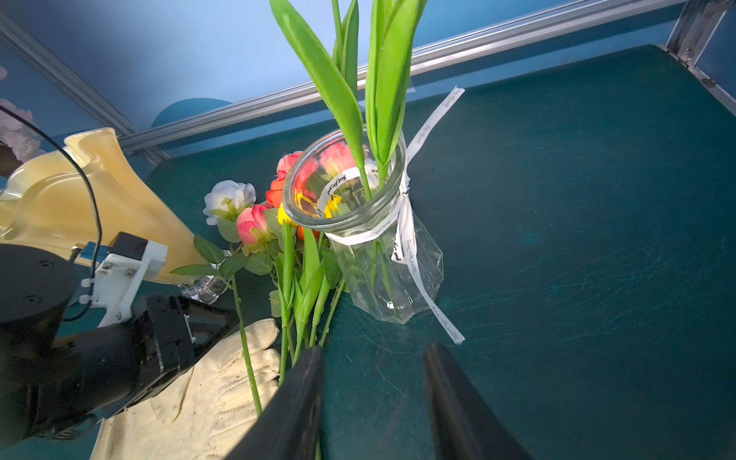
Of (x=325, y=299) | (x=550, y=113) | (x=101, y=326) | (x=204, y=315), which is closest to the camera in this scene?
(x=101, y=326)

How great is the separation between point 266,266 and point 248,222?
0.240ft

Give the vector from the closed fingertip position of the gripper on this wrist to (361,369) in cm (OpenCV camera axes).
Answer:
(-0.8, 10.4, 18.6)

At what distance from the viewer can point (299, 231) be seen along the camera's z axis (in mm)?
381

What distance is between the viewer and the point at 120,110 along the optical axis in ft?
2.179

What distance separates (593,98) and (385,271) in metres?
0.421

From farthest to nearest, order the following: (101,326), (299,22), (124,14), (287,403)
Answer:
(124,14) → (101,326) → (299,22) → (287,403)

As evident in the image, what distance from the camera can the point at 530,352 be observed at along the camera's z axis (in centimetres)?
24.4

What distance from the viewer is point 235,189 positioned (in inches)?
17.97

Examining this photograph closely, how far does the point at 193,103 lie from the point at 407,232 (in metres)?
0.673

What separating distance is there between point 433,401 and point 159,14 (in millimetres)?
710

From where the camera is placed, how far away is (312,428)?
87 millimetres

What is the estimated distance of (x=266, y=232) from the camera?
0.391 m

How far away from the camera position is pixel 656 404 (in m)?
0.202

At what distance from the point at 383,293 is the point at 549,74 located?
47.0cm

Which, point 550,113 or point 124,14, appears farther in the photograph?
point 124,14

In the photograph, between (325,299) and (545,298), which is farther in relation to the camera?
(325,299)

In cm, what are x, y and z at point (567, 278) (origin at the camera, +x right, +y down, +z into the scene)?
(20.8, 5.9, 26.9)

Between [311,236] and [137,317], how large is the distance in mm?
192

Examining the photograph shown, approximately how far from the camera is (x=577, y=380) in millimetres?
223

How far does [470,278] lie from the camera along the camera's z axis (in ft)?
0.982

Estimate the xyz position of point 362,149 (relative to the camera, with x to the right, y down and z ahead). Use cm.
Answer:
(-0.4, -5.1, 20.5)

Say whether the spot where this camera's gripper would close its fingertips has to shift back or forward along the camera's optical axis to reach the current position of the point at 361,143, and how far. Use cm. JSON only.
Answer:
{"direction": "forward", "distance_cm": 11.3}

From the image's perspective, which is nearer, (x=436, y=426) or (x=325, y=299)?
(x=436, y=426)

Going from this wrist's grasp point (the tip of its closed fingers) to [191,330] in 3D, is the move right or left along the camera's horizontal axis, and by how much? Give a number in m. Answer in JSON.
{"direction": "left", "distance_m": 0.165}

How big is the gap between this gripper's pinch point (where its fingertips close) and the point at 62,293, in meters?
0.207

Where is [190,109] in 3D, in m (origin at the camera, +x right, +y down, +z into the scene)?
(-0.443, -0.250, 0.641)
